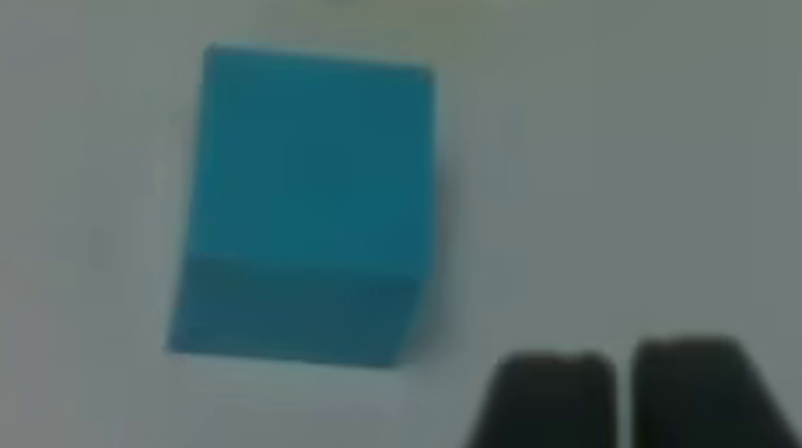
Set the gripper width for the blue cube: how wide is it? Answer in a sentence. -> Width-wise, the blue cube comes in at 3.9 centimeters.
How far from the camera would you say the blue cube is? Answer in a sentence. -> From the viewpoint of this photo, the blue cube is 35.6 centimeters away.
